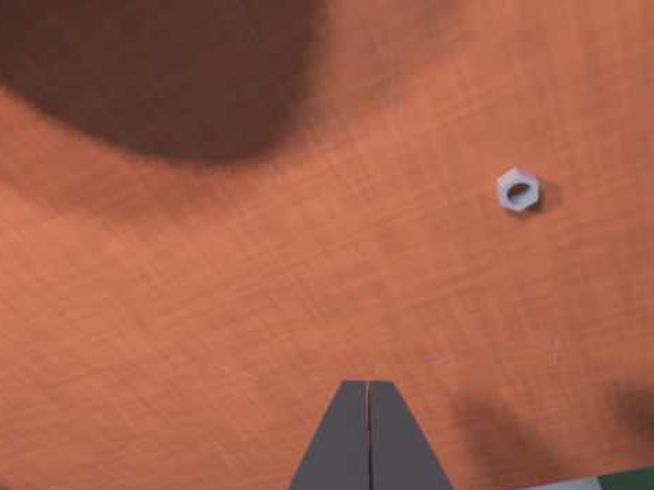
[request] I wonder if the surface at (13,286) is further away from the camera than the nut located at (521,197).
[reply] Yes.
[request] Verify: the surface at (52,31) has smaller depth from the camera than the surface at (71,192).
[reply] Yes.
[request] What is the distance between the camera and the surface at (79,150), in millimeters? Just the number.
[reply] 173
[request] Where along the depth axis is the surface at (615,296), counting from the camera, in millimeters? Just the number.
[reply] 183
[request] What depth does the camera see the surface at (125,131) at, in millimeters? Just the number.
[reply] 166
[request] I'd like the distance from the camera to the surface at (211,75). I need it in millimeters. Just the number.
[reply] 152
